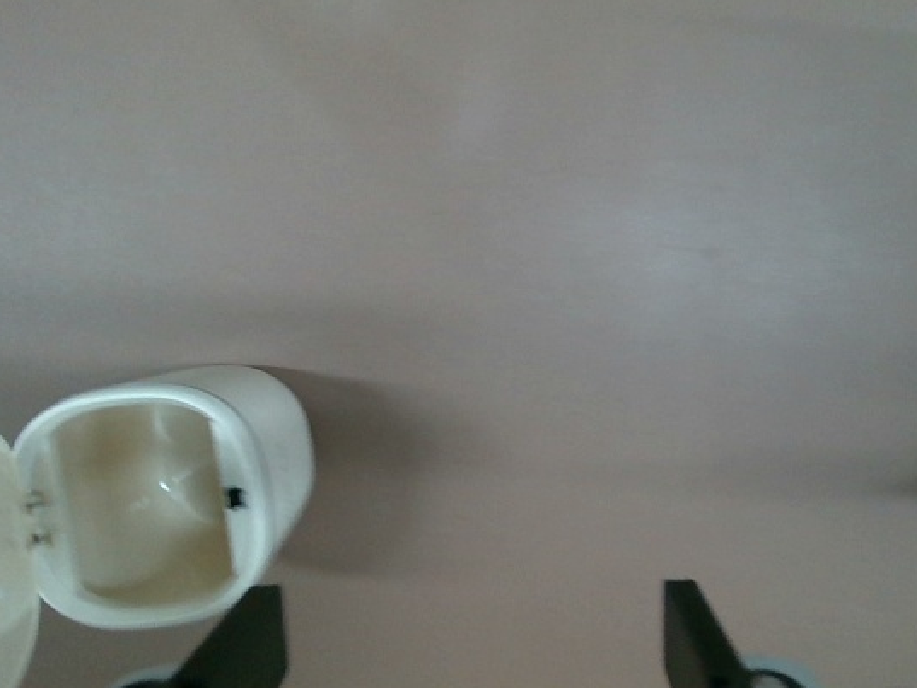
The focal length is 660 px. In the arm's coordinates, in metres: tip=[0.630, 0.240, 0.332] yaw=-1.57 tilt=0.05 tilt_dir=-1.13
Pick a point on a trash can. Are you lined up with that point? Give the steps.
Trash can: pixel (166, 495)
Spot straight below the gripper: (492, 375)
Offset right in the image ≈ -0.211 m
Offset up in the image ≈ -0.065 m
Image right, in the arm's axes = (cos(yaw), sin(yaw)) = (cos(-1.57), sin(-1.57)) = (0.001, -1.000)
Image up, in the arm's axes = (-sin(yaw), cos(yaw)) = (1.000, 0.001)
Move = offset right * image right + offset up * image up = -0.211 * (0.001, -1.000) + (-0.065) * (1.000, 0.001) = (-0.065, 0.211) m
Target = tip + move = (0.630, 0.240) + (-0.065, 0.211) = (0.565, 0.451) m
Distance to move = sqrt((-0.065)^2 + 0.211^2) = 0.221 m
Lined up (within 0.02 m)? 0.221 >= 0.02, so no
